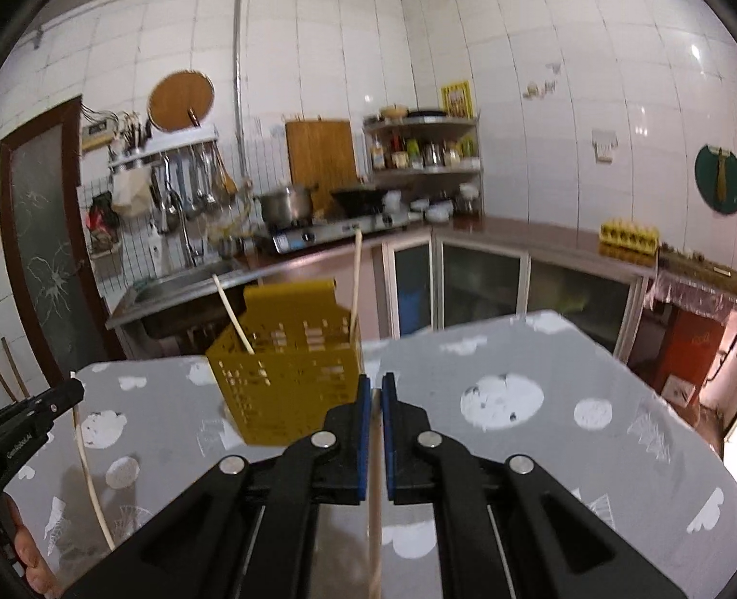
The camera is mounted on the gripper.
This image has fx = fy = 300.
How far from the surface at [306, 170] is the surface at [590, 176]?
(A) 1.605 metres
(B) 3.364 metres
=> A
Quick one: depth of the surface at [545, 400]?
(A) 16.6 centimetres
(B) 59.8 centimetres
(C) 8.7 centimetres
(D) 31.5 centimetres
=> D
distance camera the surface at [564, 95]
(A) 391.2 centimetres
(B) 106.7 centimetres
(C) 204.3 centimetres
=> B
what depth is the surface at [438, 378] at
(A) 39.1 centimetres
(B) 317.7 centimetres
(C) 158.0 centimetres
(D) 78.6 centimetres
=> A
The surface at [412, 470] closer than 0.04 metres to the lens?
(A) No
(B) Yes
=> A
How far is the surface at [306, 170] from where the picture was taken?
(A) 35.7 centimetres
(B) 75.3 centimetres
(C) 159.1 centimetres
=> C
